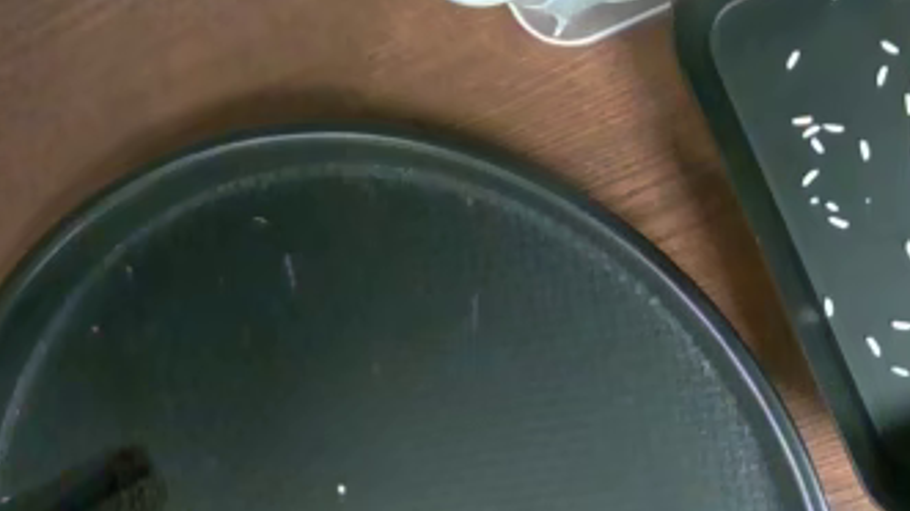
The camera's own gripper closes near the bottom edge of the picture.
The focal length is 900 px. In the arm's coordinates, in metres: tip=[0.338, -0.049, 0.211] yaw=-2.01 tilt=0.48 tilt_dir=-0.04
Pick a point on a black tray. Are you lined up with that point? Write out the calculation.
Black tray: at (444, 402)
Spot straight below the gripper: (706, 277)
Offset right in the picture ≈ -0.094 m
Offset up in the picture ≈ -0.049 m
Picture right, in the arm's axes = (cos(yaw), sin(yaw)) = (cos(-2.01), sin(-2.01)) = (-0.425, -0.905)
Picture up, in the arm's axes = (-sin(yaw), cos(yaw)) = (0.905, -0.425)
Move = offset right * picture right + offset up * picture up = -0.094 * (-0.425, -0.905) + (-0.049) * (0.905, -0.425) = (-0.004, 0.106) m
New position = tip + move = (0.338, -0.049) + (-0.004, 0.106) = (0.334, 0.057) m
Length of the move = sqrt((-0.004)^2 + 0.106^2) = 0.106 m
Lined up (within 0.02 m)? 0.106 >= 0.02, so no
